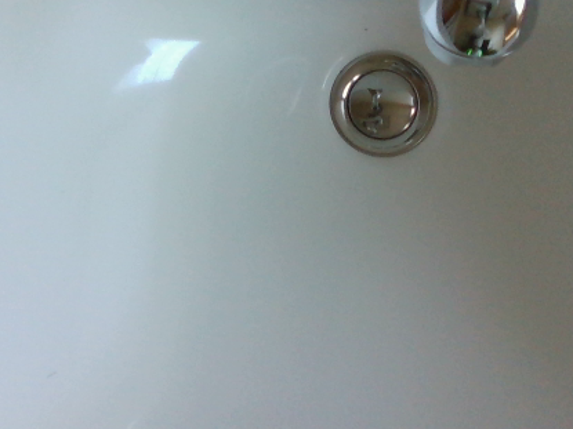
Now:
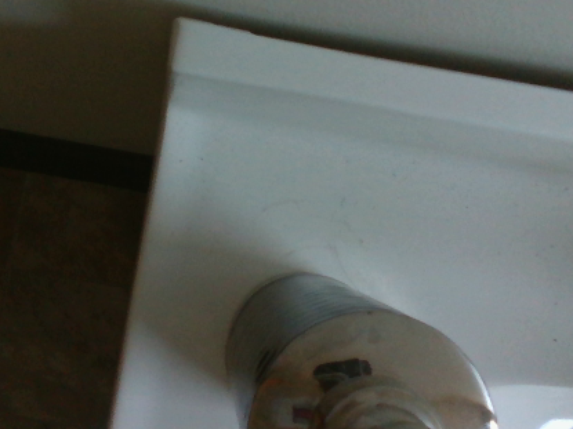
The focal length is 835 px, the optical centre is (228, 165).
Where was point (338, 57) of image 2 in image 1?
out of view
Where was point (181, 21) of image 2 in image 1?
out of view
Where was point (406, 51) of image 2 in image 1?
out of view
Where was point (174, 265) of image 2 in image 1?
out of view
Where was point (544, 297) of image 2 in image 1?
out of view
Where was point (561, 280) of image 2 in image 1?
out of view
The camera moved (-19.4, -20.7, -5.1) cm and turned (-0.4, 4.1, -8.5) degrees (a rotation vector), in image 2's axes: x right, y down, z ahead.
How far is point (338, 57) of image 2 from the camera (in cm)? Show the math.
In image 1: out of view, so can't triangulate
Depth ≈ 29.4 cm
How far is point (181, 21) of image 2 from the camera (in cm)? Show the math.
In image 1: out of view, so can't triangulate
Depth ≈ 30.0 cm
